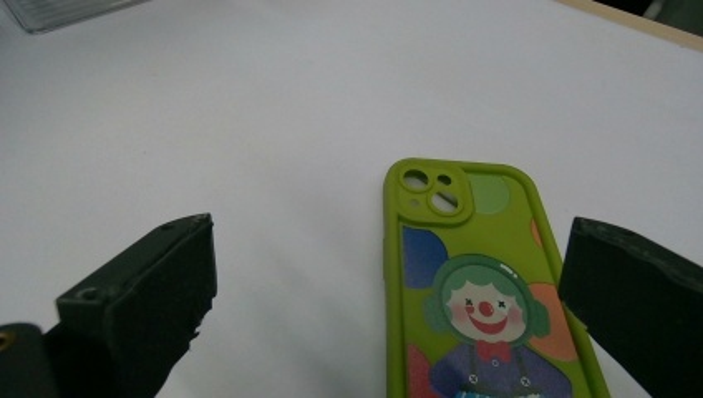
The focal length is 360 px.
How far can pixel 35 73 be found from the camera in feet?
0.78

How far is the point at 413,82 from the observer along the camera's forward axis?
24.6 cm

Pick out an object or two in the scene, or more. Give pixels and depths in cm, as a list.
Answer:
- glossy green case (476,291): 14.2 cm

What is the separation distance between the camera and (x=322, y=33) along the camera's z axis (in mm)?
281

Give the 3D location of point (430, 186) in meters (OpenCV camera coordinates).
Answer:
(0.038, -0.006, 0.174)

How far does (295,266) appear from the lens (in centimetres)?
15.7

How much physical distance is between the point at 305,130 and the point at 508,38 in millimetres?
193

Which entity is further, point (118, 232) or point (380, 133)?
point (380, 133)

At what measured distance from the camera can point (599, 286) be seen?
0.08 m

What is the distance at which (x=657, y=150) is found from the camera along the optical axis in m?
0.21

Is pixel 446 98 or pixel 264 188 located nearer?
pixel 264 188

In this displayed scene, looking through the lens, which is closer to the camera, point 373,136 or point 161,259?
point 161,259

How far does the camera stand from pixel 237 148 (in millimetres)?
200

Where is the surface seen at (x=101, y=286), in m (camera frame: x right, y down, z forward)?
(-0.041, 0.015, 0.059)

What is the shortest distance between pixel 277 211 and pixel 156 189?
64 mm

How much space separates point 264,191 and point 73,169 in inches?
4.03

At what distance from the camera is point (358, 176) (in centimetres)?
19.0

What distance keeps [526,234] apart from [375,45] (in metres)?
0.18
